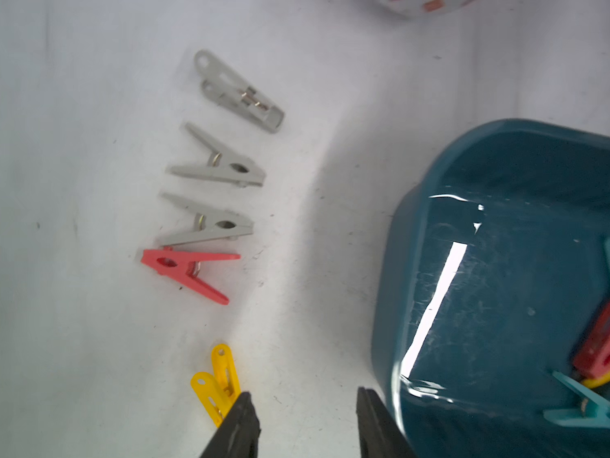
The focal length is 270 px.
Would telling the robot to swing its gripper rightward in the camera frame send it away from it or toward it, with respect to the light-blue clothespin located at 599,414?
toward it
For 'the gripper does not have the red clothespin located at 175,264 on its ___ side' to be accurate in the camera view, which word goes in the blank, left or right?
right
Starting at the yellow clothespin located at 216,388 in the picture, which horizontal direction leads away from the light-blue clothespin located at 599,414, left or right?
left
